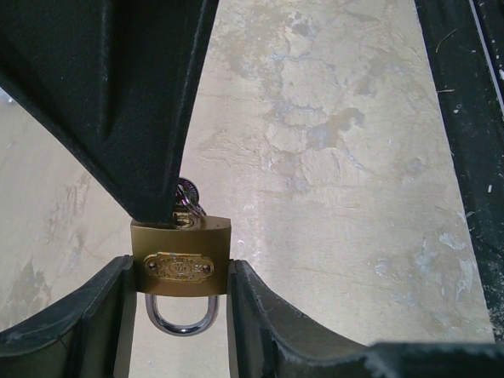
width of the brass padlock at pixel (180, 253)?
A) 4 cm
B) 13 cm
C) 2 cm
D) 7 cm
A

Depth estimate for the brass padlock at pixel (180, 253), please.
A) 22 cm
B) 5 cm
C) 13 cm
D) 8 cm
C

